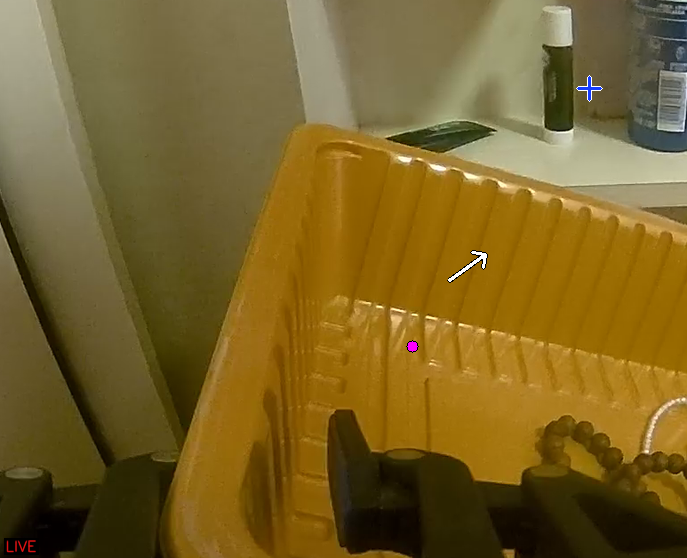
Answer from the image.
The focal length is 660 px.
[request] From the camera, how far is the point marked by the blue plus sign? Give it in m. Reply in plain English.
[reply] About 0.347 metres.
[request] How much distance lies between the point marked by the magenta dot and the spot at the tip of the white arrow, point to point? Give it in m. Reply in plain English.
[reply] It comes to 0.052 metres.
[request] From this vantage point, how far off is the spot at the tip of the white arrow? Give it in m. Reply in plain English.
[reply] It's roughly 0.271 metres from the lens.
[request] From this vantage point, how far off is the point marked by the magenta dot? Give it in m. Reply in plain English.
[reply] That's 0.252 metres.
